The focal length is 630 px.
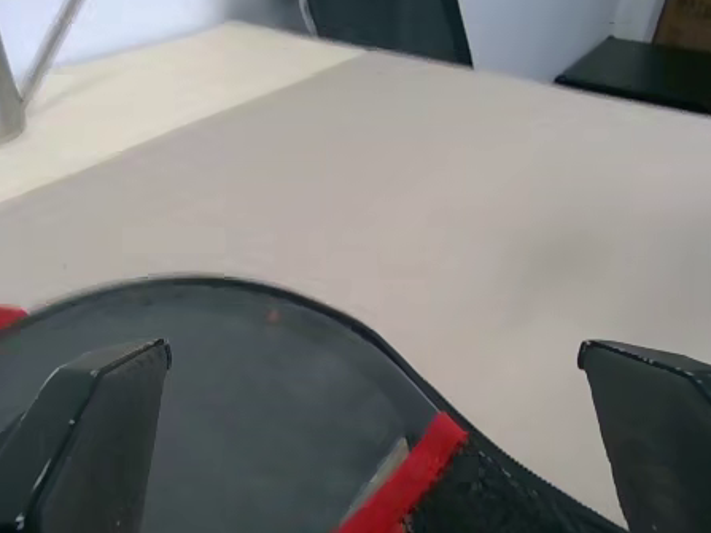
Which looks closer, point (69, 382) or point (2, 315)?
point (69, 382)

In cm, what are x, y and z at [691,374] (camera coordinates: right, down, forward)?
(4.1, 1.3, 7.7)

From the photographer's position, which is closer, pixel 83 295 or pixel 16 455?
pixel 16 455

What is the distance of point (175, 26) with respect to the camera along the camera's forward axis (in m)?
0.747

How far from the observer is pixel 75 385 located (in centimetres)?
7.1

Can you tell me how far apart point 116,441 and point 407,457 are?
135 millimetres

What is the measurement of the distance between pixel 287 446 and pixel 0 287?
18.1 cm

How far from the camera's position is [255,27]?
801 mm

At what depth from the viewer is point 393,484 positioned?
7.38 inches

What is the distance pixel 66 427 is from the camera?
0.064m

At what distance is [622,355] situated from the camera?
93 mm

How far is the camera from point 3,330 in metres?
0.242

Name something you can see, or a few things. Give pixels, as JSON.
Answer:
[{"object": "case", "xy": [231, 400]}]

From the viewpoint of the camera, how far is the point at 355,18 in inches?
33.84

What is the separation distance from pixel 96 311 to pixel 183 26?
60.0cm

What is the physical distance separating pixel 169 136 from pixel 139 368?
0.420 m

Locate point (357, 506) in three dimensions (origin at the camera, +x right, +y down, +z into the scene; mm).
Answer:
(1, 72, 182)

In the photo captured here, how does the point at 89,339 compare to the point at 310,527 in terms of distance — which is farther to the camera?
the point at 89,339
